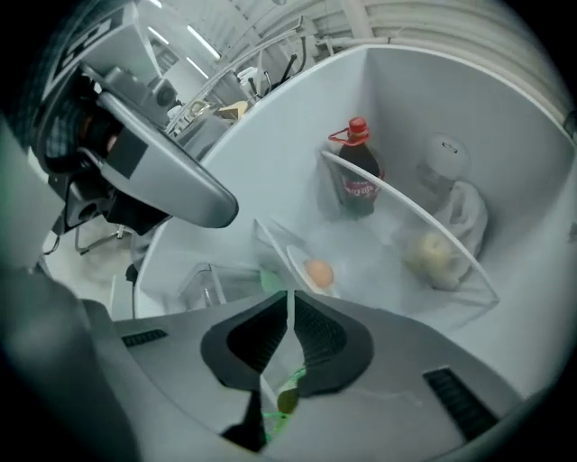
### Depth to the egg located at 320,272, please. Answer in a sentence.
The egg located at 320,272 sits about 24.1 cm away.

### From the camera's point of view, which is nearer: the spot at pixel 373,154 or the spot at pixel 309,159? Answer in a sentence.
The spot at pixel 373,154 is closer to the camera.

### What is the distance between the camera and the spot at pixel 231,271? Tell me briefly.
Maybe 37.0 cm.

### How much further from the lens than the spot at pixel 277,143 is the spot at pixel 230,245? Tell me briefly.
10.4 cm.

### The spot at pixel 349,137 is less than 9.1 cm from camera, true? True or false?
false

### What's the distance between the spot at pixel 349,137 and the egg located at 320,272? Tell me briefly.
Best guess: 24.8 cm.

